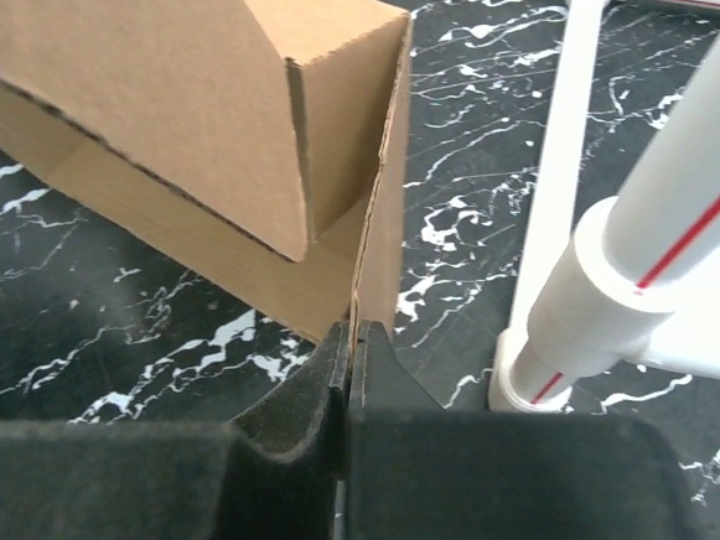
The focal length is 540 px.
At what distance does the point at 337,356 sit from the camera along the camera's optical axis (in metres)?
0.113

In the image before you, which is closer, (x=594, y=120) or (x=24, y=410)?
(x=24, y=410)

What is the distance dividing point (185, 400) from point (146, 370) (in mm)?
31

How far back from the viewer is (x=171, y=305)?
33.2 centimetres

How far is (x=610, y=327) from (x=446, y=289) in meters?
0.186

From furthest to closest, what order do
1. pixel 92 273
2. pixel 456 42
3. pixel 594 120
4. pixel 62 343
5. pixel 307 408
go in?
pixel 456 42 → pixel 594 120 → pixel 92 273 → pixel 62 343 → pixel 307 408

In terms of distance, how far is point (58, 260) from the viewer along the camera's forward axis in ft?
1.156

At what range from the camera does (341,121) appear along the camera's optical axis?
0.555ft

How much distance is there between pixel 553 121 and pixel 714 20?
0.671 feet

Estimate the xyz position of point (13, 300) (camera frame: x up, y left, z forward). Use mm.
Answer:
(-19, 215, 341)

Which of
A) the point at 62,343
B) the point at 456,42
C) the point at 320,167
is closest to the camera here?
the point at 320,167

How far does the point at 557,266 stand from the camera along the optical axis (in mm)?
150

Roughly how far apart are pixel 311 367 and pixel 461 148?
0.299 meters

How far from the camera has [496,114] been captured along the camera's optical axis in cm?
38.7

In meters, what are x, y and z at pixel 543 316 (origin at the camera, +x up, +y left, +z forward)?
(-0.014, -0.057, 0.165)

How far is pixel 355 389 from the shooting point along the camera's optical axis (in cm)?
9.5

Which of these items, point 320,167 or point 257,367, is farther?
point 257,367

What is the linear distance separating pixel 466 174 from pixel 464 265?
0.236 feet

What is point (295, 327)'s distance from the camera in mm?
316

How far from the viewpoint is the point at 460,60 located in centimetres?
41.7

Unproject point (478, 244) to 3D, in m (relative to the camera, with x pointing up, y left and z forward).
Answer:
(0.016, -0.076, 0.337)

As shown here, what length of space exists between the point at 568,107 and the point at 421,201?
118 mm

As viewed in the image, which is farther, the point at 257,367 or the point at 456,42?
the point at 456,42
